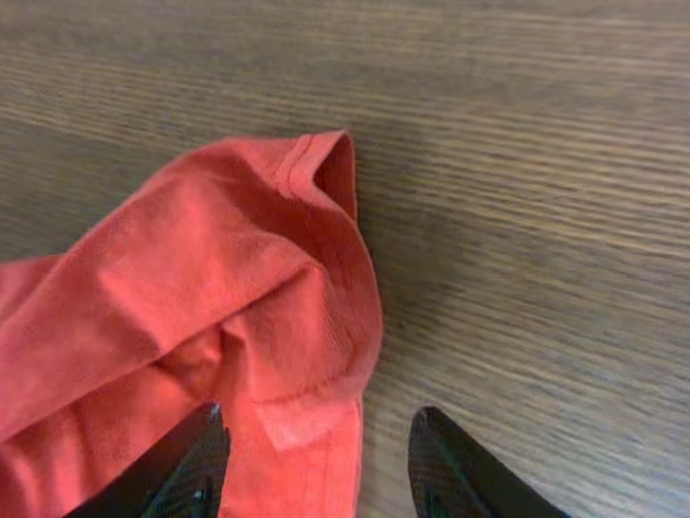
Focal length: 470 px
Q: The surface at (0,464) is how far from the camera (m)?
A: 0.134 m
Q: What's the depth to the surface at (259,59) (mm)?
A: 158 mm
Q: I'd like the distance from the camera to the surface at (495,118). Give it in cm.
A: 13.5 cm
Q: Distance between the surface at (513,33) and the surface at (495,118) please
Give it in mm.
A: 25 mm
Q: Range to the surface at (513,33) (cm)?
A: 13.5 cm
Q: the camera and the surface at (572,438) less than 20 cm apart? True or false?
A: True
